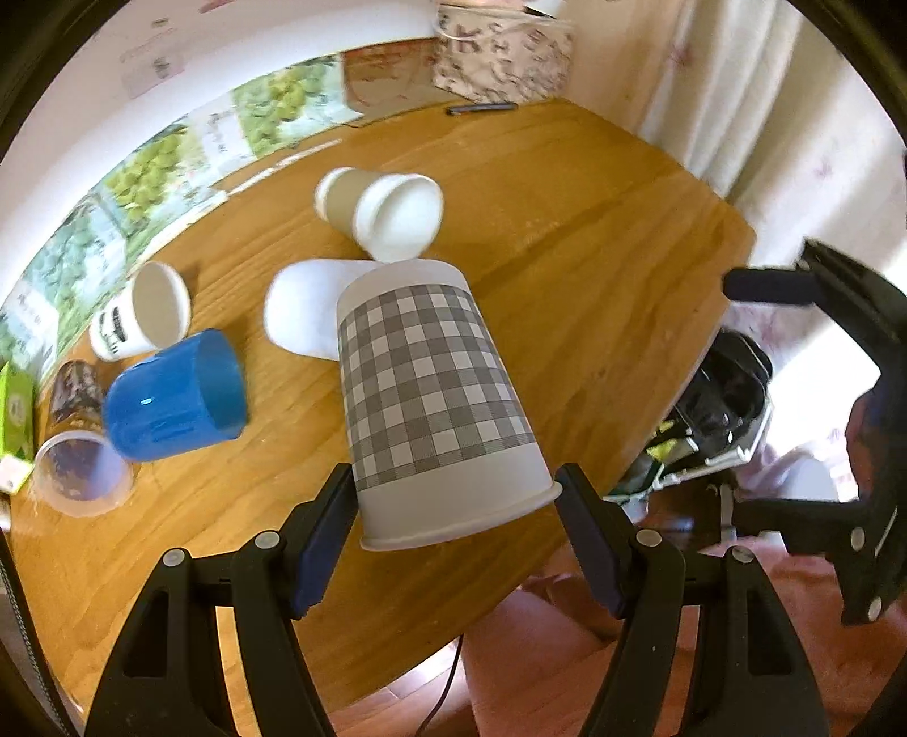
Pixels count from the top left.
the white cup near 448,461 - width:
4.9 cm
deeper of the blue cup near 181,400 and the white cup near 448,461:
the blue cup
